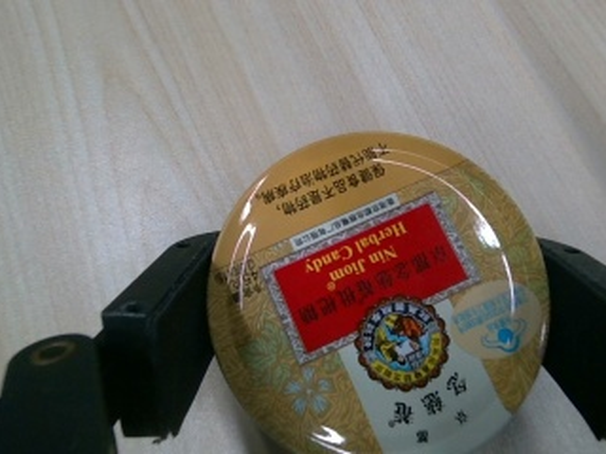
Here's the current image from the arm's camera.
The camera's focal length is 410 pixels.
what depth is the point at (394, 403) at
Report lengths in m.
0.071 meters.
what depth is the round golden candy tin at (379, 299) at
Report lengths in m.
0.075 meters.
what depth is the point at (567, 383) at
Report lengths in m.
0.075 meters.
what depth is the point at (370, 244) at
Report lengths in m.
0.077 meters.
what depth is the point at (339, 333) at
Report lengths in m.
0.074 meters.
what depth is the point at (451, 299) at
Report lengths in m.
0.074 meters.
